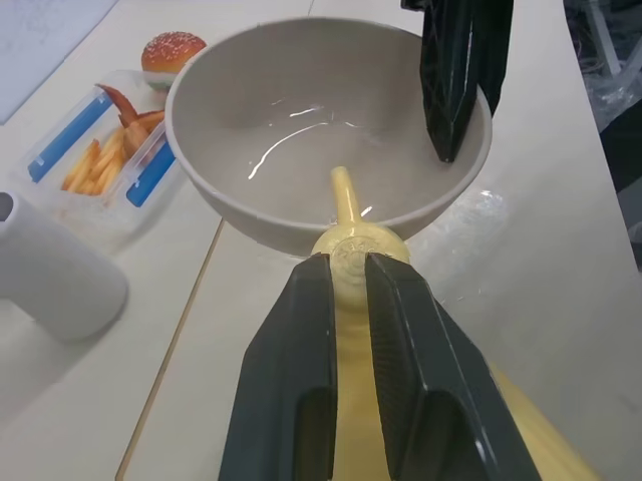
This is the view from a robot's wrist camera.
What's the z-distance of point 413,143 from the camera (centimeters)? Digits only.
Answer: 19.6
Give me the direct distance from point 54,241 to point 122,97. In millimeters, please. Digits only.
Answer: 223
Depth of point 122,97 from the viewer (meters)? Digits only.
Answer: 0.429
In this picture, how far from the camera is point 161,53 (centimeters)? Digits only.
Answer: 44.5
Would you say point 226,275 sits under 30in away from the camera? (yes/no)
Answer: yes
